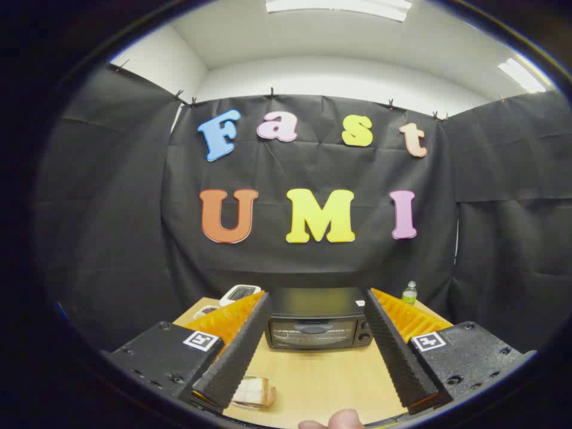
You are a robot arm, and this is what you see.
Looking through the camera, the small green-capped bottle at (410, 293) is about 23.4 inches away.
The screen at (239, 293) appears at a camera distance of 28.1 inches.
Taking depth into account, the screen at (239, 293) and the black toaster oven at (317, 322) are 14.7 inches apart.
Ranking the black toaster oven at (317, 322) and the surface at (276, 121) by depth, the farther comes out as the surface at (276, 121).
